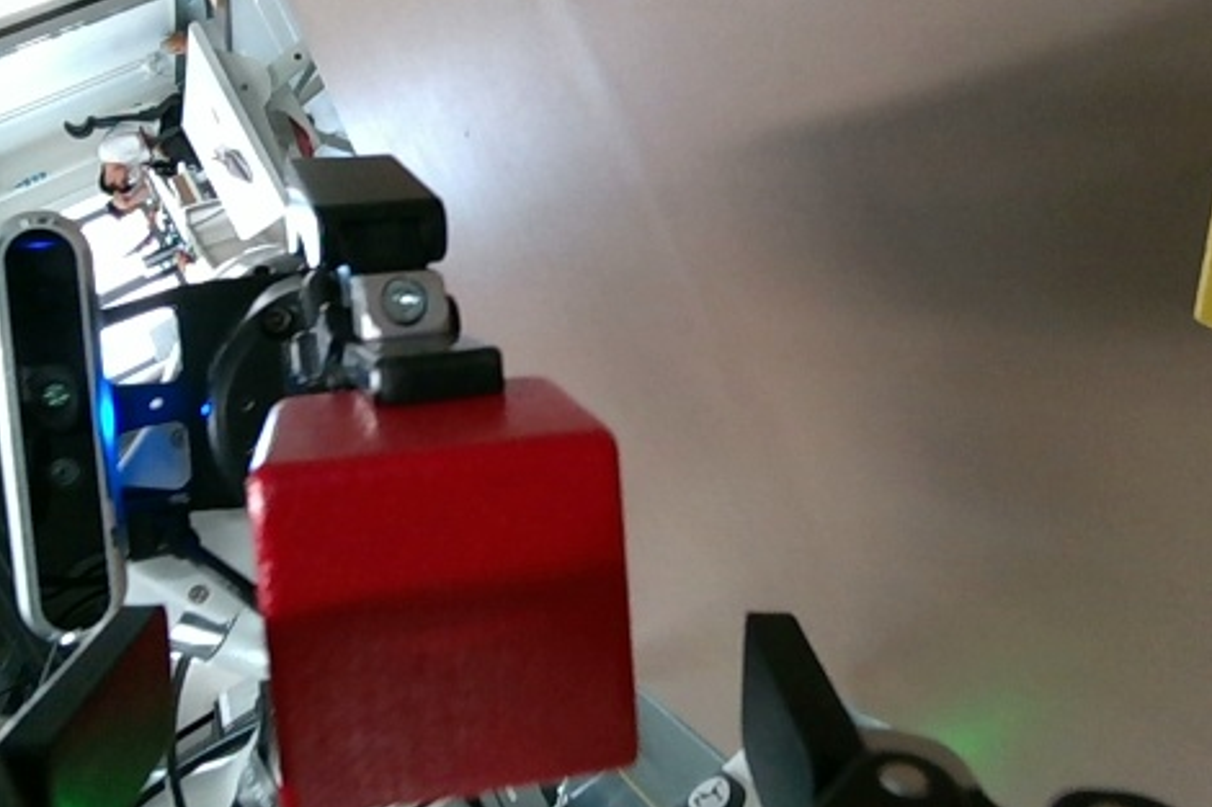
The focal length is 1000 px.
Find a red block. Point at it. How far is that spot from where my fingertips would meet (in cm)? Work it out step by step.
Where the fingertips would meet: at (466, 638), depth ≈ 16.4 cm
Red block: at (442, 586), depth ≈ 20.6 cm
Forward = object depth - fingertip depth = 20.6 - 16.4 = 4.2 cm
Right of the fingertips ≈ -0.8 cm
Down from the fingertips ≈ 0.5 cm
Straight-line distance = sqrt(forward^2 + right^2 + down^2) = sqrt(4.2^2 + (-0.8)^2 + 0.5^2) = 4.3 cm
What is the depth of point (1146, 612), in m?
0.44
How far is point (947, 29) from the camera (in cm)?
39.2
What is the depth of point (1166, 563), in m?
0.41
